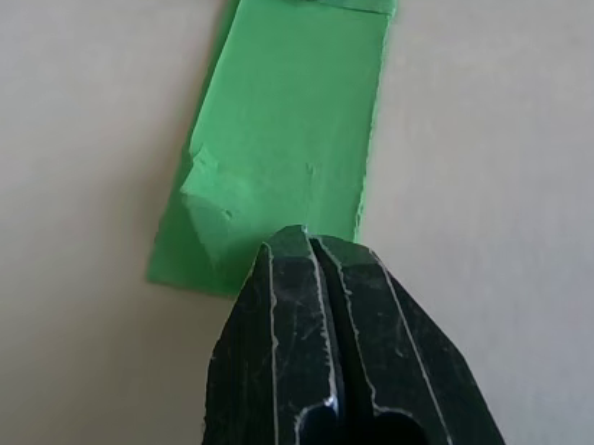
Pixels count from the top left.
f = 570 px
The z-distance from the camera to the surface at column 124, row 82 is 125 mm.
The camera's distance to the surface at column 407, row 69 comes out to 126 mm.
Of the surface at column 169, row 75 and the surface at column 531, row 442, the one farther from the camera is the surface at column 169, row 75.
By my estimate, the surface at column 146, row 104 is 123 mm from the camera.
